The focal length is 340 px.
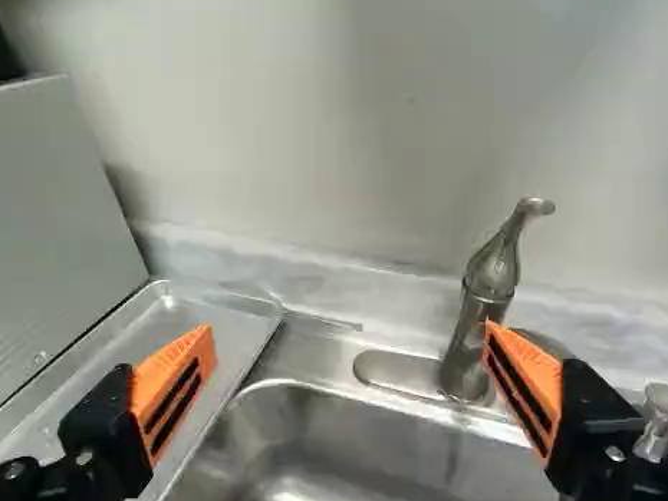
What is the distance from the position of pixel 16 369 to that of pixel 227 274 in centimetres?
26.6

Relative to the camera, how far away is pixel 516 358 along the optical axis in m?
0.141

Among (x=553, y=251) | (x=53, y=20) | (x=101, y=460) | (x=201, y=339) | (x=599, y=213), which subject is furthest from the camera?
(x=53, y=20)

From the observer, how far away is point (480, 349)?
328 millimetres

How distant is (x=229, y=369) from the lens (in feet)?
1.456

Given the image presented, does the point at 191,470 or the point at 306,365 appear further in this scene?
the point at 306,365

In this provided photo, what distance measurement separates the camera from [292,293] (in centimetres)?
52.8

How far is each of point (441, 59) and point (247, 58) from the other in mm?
212

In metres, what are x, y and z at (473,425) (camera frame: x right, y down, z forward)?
(0.156, 0.195, 0.369)

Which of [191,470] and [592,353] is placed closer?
[191,470]

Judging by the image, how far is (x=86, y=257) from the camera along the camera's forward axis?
0.455 metres

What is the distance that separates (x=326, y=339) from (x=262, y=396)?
112 mm

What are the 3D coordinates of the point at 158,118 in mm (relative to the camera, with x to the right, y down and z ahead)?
(-233, -176, 468)

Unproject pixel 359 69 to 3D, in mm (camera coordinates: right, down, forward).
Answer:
(28, -189, 358)

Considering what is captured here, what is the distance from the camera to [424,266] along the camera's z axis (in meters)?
0.462

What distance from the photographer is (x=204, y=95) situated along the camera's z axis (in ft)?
1.410

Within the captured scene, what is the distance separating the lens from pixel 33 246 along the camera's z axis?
392 millimetres

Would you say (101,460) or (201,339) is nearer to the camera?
(101,460)

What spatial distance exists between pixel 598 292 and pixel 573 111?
0.226m

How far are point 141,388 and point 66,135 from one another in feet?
1.339

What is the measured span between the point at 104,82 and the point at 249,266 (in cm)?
31.1

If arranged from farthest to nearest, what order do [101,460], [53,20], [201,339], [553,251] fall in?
[53,20], [553,251], [201,339], [101,460]

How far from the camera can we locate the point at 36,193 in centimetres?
38.6
